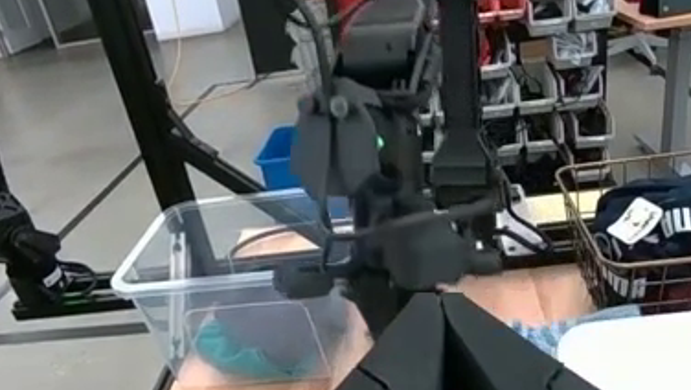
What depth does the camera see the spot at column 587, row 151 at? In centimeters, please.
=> The depth is 234 centimeters.
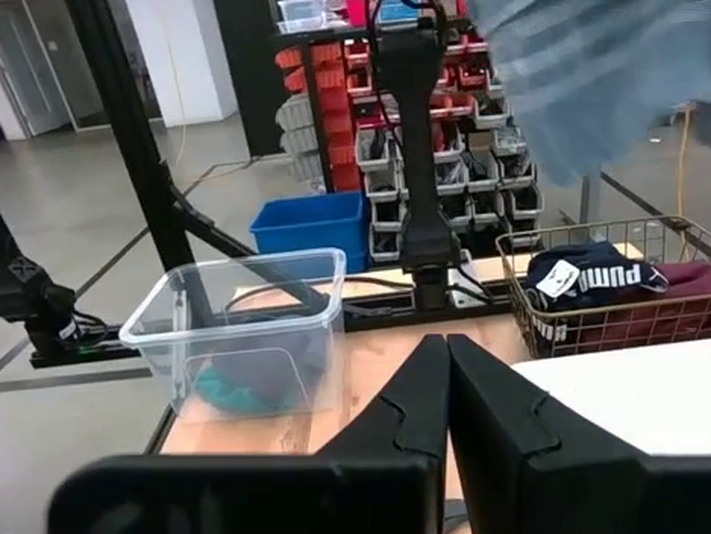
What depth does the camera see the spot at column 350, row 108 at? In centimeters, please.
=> The depth is 263 centimeters.
